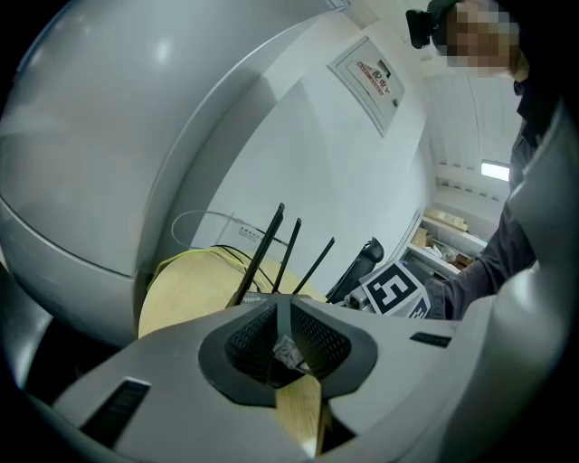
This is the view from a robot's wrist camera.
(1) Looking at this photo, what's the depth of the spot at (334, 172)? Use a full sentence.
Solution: From the lens, the spot at (334, 172) is about 588 mm away.
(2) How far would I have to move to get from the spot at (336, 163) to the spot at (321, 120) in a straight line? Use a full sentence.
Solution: The segment joining the spot at (336, 163) and the spot at (321, 120) has a length of 198 mm.
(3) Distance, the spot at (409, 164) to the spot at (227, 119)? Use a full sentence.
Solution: Taking depth into account, the spot at (409, 164) and the spot at (227, 119) are 1218 mm apart.
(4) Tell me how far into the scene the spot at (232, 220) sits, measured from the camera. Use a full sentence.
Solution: In this image, the depth of the spot at (232, 220) is roughly 511 mm.
